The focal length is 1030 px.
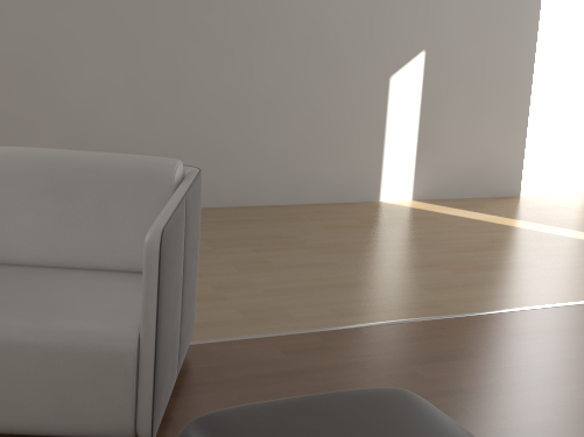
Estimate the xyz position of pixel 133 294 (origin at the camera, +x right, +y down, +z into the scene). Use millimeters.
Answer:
(-467, 223, 3171)

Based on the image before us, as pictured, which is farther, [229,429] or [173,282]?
[173,282]

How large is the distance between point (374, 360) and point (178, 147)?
2.34 meters

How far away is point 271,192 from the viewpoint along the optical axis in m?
6.01

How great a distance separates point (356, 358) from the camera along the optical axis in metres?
3.78

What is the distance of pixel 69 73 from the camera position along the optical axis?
5.40m

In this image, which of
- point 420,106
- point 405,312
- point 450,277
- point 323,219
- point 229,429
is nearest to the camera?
point 229,429

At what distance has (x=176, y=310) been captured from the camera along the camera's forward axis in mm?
3163

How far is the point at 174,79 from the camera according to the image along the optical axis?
5.62m

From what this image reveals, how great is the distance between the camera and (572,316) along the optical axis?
436cm

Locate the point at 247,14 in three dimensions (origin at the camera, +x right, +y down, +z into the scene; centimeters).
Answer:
(-24, -112, 568)

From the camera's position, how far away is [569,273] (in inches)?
197

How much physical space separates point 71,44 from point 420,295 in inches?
87.9

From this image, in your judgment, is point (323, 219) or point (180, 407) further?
point (323, 219)

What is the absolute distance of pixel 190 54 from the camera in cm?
562

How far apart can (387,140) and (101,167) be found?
120 inches

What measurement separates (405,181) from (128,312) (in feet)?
11.7

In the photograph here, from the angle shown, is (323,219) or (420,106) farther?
(420,106)

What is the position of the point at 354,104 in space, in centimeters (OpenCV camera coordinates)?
(37, -67, 608)

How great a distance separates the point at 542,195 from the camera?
6.80 m

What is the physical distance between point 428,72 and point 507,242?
50.6 inches

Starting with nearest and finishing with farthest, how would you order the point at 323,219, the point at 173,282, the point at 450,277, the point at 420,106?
the point at 173,282 → the point at 450,277 → the point at 323,219 → the point at 420,106

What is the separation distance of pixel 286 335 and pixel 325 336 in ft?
0.49
